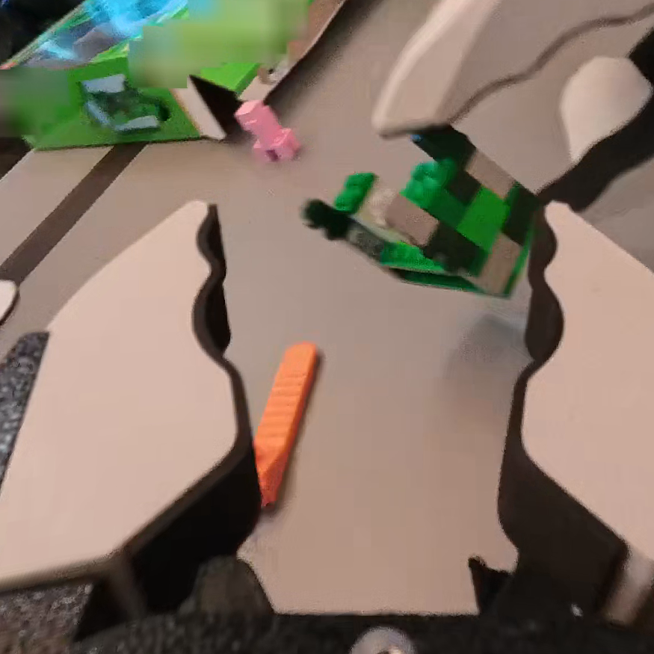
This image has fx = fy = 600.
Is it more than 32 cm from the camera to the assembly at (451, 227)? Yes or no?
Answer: No
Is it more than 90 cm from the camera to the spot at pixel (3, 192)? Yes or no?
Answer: No
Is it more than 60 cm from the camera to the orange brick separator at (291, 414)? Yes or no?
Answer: No
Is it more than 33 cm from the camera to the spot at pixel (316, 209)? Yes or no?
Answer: No
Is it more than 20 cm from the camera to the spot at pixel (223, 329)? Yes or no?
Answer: No
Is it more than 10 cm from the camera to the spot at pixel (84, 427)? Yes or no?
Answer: No
